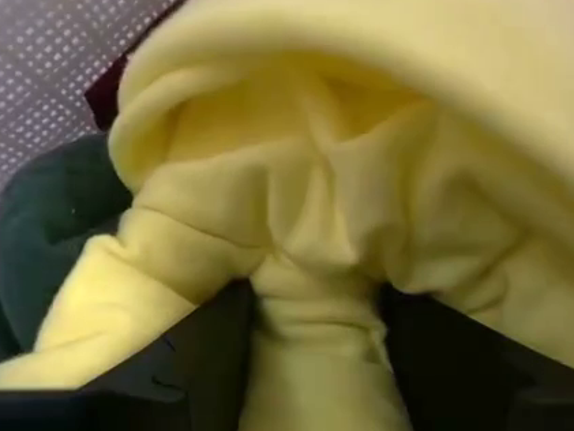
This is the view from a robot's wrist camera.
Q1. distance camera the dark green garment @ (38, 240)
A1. It's roughly 0.118 m from the lens.

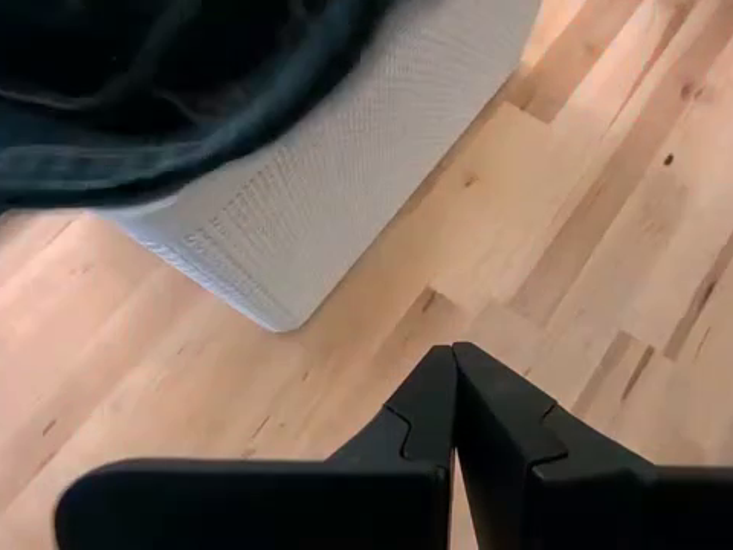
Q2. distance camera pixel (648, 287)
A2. It's roughly 0.362 m from the lens.

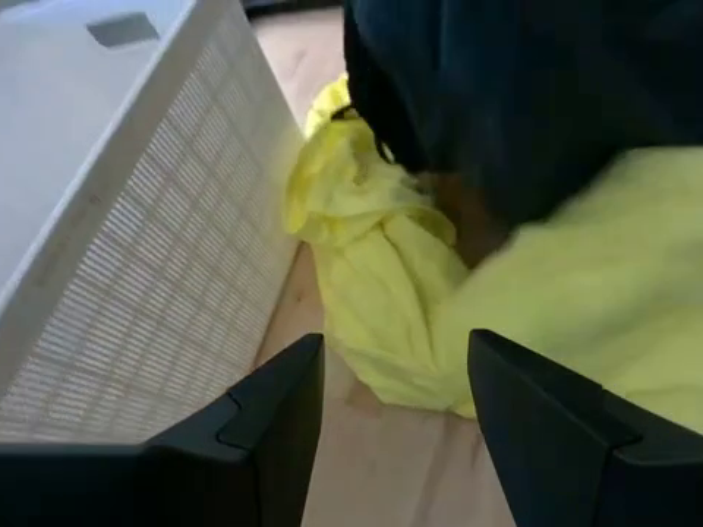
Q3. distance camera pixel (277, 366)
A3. It's roughly 0.084 m from the lens.

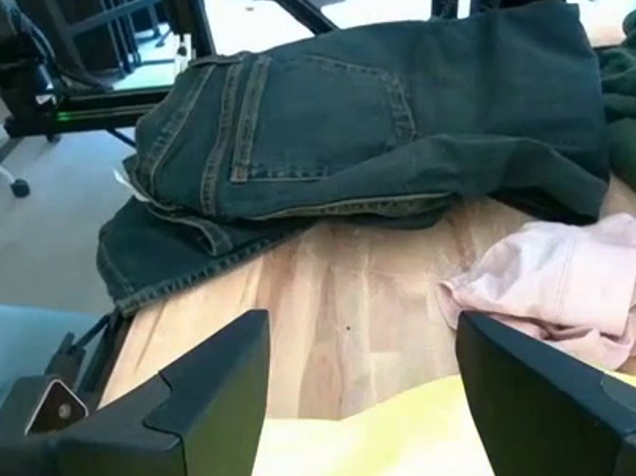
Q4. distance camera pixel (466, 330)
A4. It's roughly 0.101 m from the lens.

